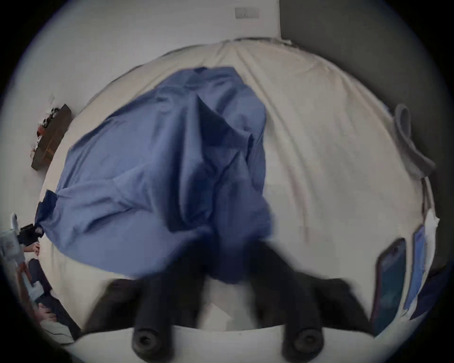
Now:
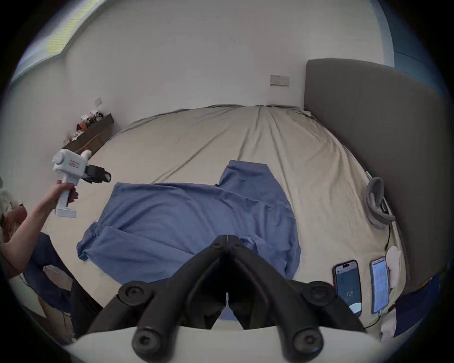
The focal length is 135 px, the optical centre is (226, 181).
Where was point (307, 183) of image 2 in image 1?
[307, 99]
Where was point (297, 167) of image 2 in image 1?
[282, 80]
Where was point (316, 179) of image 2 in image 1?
[320, 95]
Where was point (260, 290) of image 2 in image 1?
on the gripper
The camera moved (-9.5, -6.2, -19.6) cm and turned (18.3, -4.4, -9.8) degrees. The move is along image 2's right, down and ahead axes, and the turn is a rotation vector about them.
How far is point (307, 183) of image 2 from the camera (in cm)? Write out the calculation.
In image 1: (307, 99)
Lens distortion: too large to triangulate
Depth: about 39.4 cm
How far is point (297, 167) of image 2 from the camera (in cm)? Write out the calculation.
In image 1: (282, 80)
Lens distortion: too large to triangulate
Depth: about 45.5 cm
